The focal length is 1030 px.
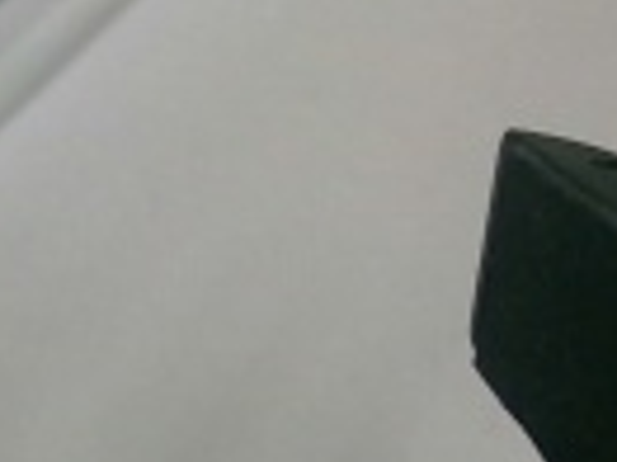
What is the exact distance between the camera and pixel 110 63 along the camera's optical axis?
0.817 feet

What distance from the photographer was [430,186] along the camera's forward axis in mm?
248

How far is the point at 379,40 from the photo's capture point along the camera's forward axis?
27.0 cm

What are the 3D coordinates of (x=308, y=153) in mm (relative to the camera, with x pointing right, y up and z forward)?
(-1, 18, 246)

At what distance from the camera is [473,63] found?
0.27 meters

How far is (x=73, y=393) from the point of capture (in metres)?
0.20

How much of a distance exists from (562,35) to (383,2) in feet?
0.15

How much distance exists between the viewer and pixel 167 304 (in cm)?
21.6

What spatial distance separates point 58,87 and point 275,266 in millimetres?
69

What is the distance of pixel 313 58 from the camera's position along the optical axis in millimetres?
263

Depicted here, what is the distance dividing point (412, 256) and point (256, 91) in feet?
0.18

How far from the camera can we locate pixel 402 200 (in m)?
0.24

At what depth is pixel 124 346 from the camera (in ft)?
0.68

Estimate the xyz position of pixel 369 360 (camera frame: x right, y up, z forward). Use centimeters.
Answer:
(1.2, -2.7, 21.9)

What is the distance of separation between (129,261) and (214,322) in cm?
2.3

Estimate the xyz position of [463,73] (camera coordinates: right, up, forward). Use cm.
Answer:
(3.7, 3.9, 27.0)
